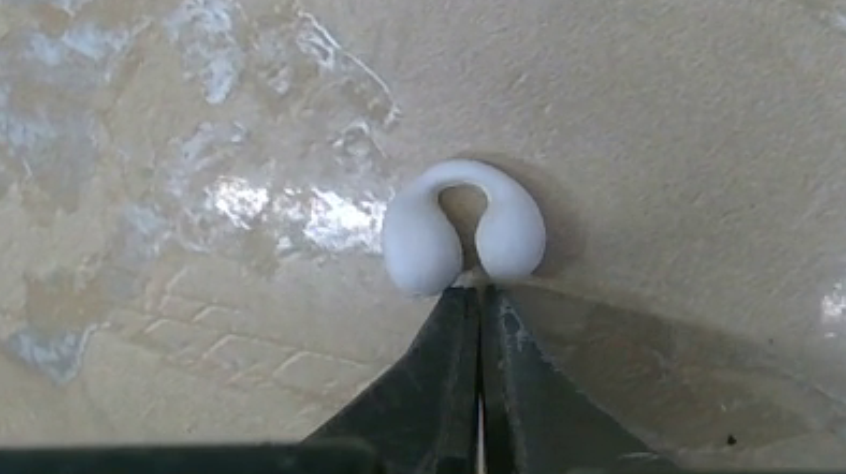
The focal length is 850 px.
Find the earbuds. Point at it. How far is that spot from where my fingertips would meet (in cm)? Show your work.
Where the fingertips would meet: at (481, 307), depth ≈ 14.9 cm
Earbuds: at (424, 243), depth ≈ 14.7 cm
Ahead = object depth - fingertip depth = 14.7 - 14.9 = -0.2 cm
Right of the fingertips ≈ -1.0 cm
Down from the fingertips ≈ -1.1 cm
Total distance = sqrt(ahead^2 + right^2 + down^2) = sqrt((-0.2)^2 + (-1.0)^2 + (-1.1)^2) = 1.5 cm
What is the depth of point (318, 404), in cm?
16.7
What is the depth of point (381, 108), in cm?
15.1
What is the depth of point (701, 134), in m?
0.136
